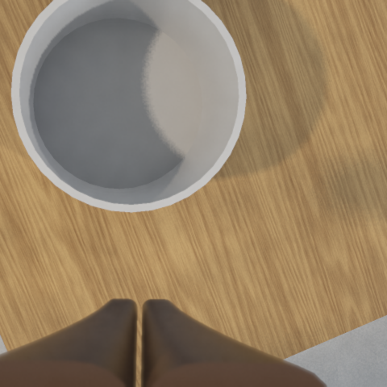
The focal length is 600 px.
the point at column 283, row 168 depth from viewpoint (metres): 0.33
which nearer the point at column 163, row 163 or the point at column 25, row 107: point at column 25, row 107
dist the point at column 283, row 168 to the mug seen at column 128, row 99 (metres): 0.09
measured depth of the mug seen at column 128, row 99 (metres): 0.30
